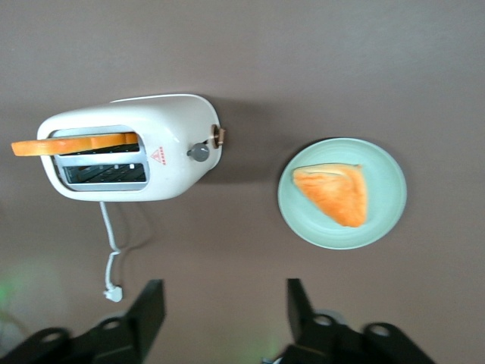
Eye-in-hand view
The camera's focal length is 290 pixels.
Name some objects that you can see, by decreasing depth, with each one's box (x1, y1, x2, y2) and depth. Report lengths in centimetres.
- light green plate: [278, 138, 407, 249]; 47.5 cm
- toasted bread slice: [293, 163, 368, 228]; 45.2 cm
- white toaster: [37, 94, 224, 202]; 36.4 cm
- toasted bread slice: [11, 133, 138, 156]; 30.8 cm

